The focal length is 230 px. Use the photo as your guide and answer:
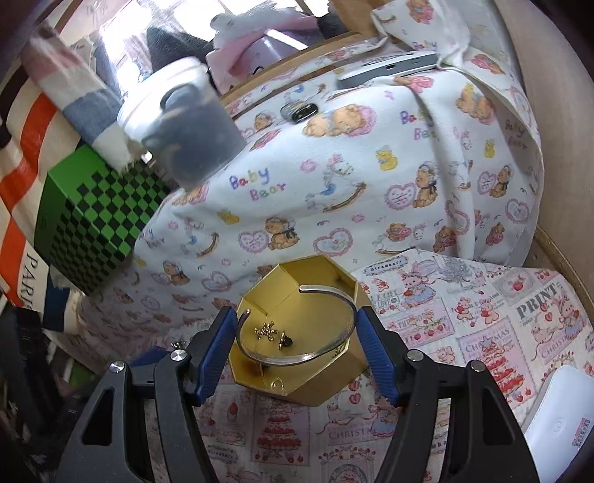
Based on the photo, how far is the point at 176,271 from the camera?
0.222 metres

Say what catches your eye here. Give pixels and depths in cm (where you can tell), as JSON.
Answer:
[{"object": "gold box", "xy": [336, 386], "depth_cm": 13.5}, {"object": "silver bangle", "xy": [297, 359]}, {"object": "printed cloth", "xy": [483, 334], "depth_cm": 11.8}]

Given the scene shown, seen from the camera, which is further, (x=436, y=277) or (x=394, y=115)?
(x=436, y=277)

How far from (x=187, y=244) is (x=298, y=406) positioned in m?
0.171

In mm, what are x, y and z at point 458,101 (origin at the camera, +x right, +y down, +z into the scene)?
(111, -103, 102)

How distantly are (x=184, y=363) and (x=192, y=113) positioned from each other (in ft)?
0.555

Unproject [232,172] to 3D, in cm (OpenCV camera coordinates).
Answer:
(-4.6, -5.6, 15.3)

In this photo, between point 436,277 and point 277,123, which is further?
point 277,123

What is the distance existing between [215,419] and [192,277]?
151mm

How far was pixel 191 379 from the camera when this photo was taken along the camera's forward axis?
0.065 metres

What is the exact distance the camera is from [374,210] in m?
0.172

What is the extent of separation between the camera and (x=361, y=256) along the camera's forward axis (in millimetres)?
209

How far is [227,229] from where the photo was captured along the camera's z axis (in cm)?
18.8

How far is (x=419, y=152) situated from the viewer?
0.139 meters

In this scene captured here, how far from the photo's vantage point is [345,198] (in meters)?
0.163

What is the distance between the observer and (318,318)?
0.193 meters

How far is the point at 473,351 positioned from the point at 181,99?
0.283 meters

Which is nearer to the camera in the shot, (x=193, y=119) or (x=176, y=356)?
(x=176, y=356)
